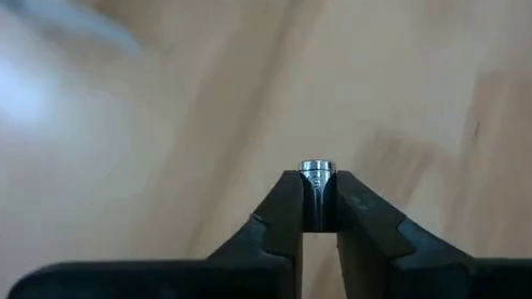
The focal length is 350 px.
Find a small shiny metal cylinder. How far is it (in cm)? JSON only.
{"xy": [318, 170], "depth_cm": 10.6}
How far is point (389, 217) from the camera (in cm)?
7.5
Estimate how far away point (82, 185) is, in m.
0.162
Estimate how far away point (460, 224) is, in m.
0.143
